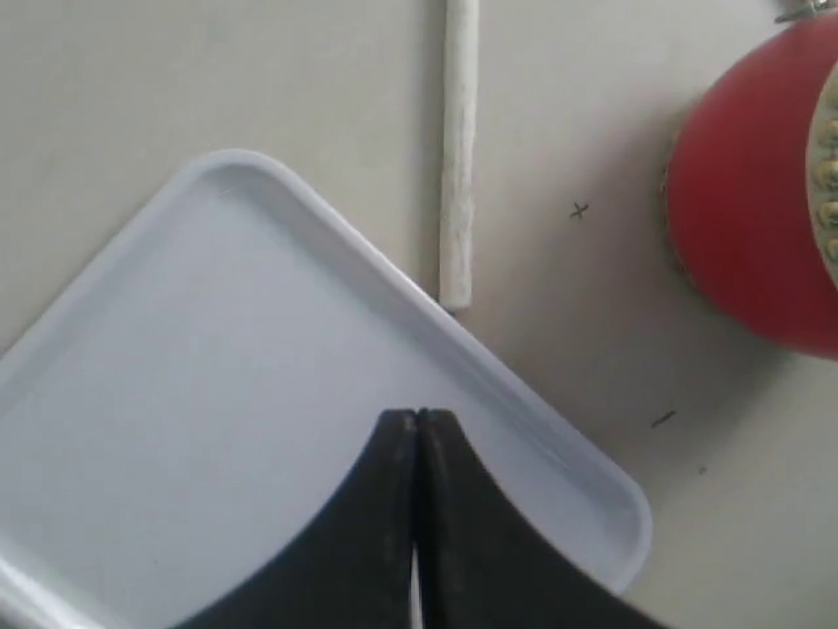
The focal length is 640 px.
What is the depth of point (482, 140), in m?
0.288
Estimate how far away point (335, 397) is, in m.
0.277
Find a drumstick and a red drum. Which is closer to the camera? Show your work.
Drumstick: at (461, 285), depth ≈ 28.7 cm
Red drum: at (752, 177), depth ≈ 23.4 cm
Comparison: 23.4 < 28.7
Closer to the camera: red drum
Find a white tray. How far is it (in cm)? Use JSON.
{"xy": [193, 399], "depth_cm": 26.7}
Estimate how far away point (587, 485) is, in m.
0.296
